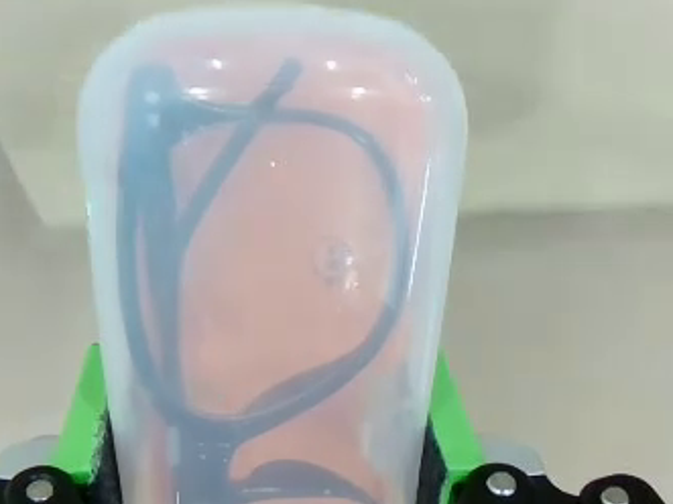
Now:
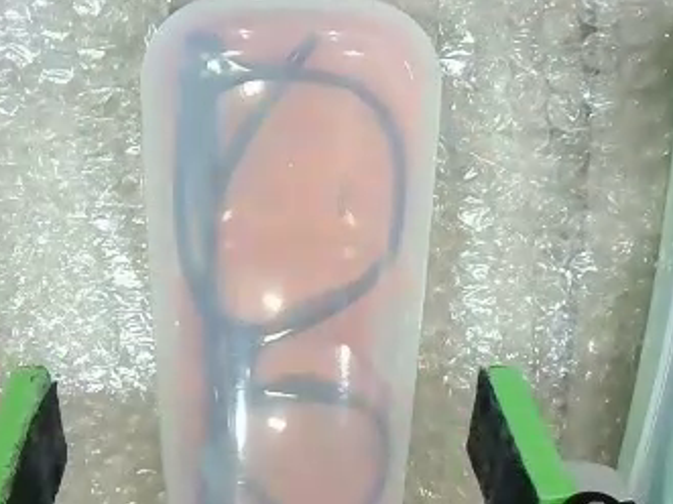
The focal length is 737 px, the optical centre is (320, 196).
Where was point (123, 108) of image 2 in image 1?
out of view
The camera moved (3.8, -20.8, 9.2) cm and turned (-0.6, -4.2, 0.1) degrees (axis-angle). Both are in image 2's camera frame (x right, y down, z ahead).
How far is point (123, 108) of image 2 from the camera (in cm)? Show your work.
Same point in image 1: out of view, so can't triangulate
Depth: about 16.7 cm
